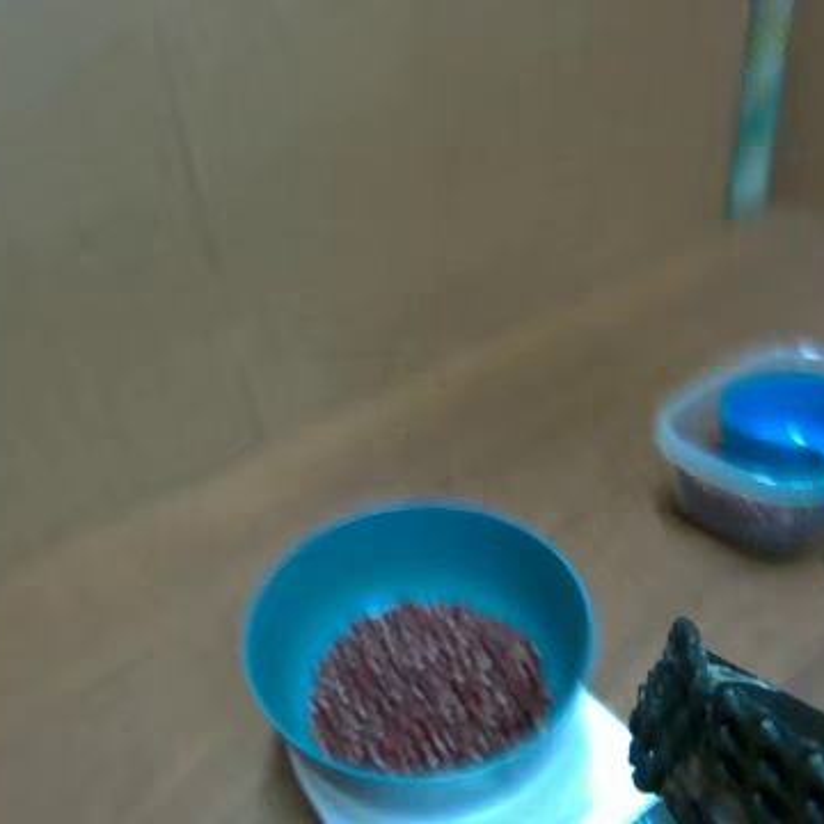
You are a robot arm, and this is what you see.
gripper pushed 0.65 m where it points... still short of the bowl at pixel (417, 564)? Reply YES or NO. NO
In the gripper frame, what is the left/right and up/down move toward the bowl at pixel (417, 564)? Go 6.8 cm right and 19.9 cm down.
